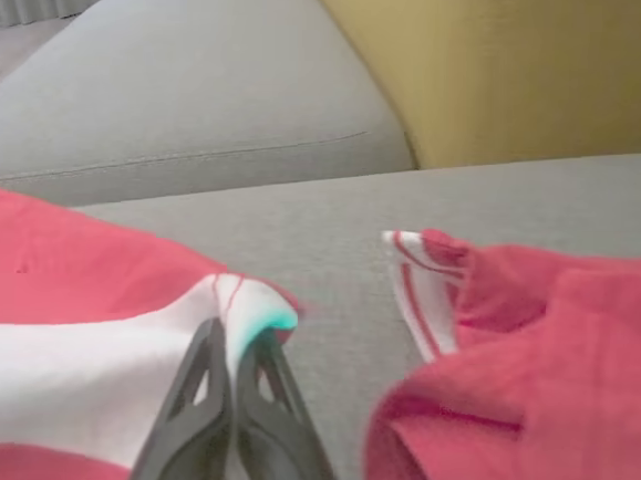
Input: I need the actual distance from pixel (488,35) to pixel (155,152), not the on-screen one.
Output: They're about 309mm apart.
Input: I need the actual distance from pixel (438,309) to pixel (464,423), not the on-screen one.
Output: They're about 83mm apart.
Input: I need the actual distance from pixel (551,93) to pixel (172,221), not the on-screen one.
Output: They're about 333mm apart.
